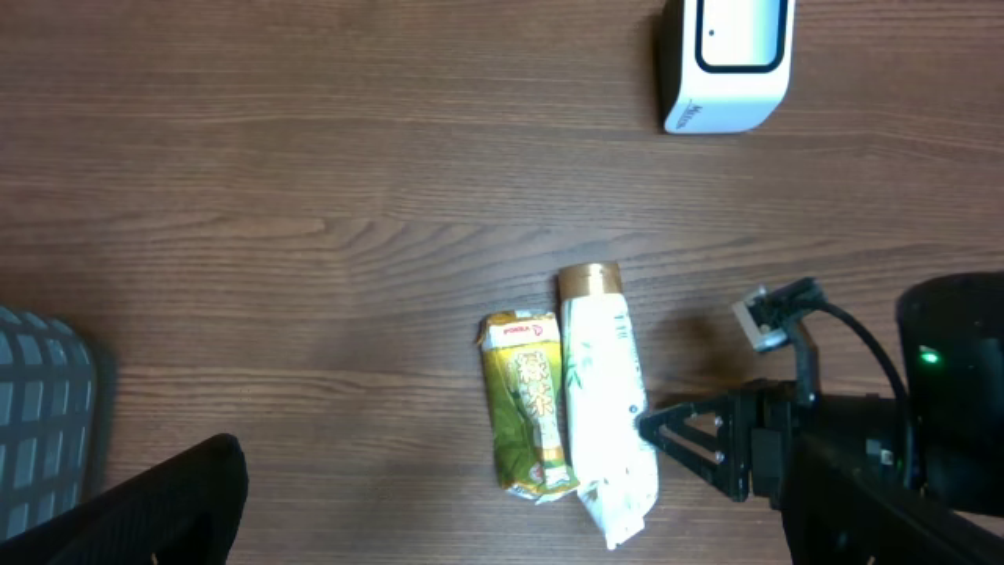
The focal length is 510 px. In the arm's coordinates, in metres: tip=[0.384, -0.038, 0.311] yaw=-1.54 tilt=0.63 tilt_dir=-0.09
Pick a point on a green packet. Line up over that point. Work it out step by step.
Green packet: pixel (521, 338)
Going straight down, the gripper lands at: (467, 392)
Error right in the picture ≈ 0.037 m
Error up in the picture ≈ 0.042 m
Picture right, in the arm's axes = (cos(yaw), sin(yaw)) = (cos(-1.54), sin(-1.54)) = (0.031, -1.000)
Picture up, in the arm's axes = (-sin(yaw), cos(yaw)) = (1.000, 0.031)
Move = error right × picture right + error up × picture up = 0.037 × (0.031, -1.000) + 0.042 × (1.000, 0.031) = (0.043, -0.036) m
New position = tip + move = (0.384, -0.038) + (0.043, -0.036) = (0.427, -0.074) m
Distance to move = √(0.043² + (-0.036)²) = 0.056 m
Lined up before the move (within 0.02 m)? 0.056 ≥ 0.02, so no
